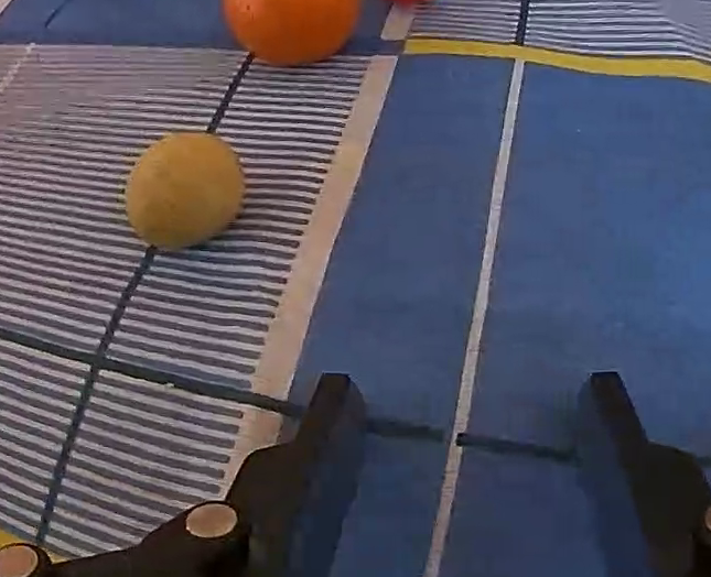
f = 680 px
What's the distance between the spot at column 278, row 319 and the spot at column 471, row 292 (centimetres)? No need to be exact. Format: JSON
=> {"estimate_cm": 4}
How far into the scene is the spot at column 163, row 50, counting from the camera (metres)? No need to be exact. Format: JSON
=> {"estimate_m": 0.20}
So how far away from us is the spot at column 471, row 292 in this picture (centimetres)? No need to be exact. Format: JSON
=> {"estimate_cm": 14}
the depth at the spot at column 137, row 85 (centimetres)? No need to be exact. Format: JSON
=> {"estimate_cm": 20}
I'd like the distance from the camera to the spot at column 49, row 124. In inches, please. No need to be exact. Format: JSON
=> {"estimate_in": 8}
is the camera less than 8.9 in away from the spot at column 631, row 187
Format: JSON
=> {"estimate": true}
